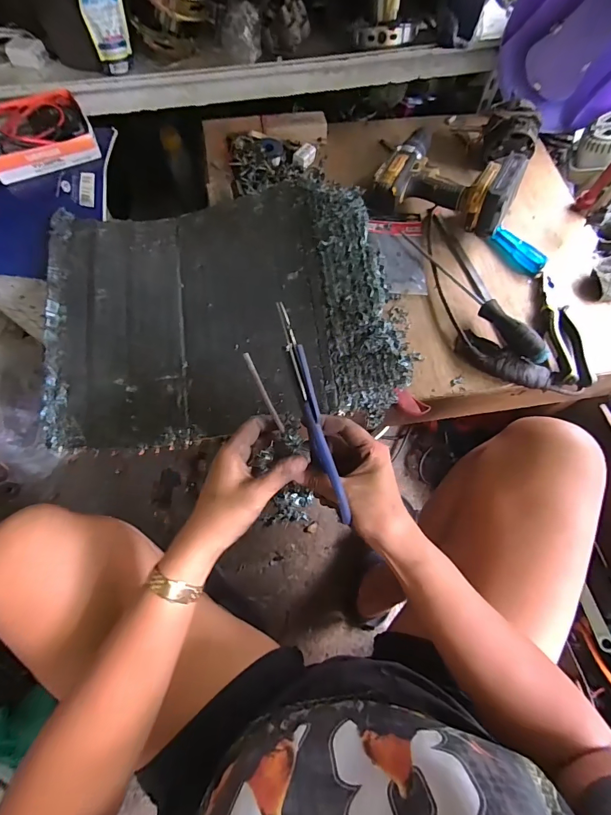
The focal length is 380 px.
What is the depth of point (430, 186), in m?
0.571
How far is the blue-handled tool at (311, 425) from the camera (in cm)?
32.3
